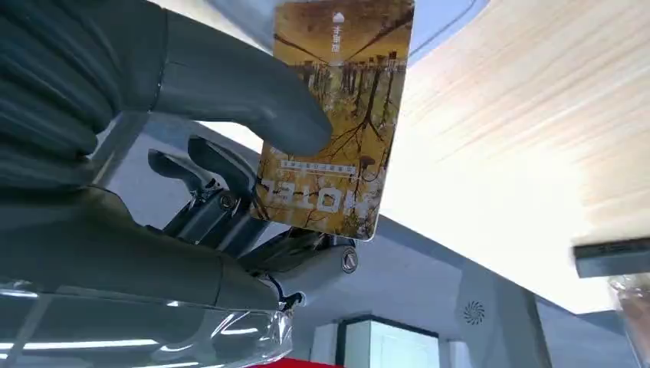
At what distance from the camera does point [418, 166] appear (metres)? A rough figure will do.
approximately 0.26 m

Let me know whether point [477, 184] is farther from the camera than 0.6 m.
no

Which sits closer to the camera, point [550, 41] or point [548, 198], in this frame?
point [550, 41]

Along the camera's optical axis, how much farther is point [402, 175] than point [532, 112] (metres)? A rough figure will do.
approximately 0.06 m

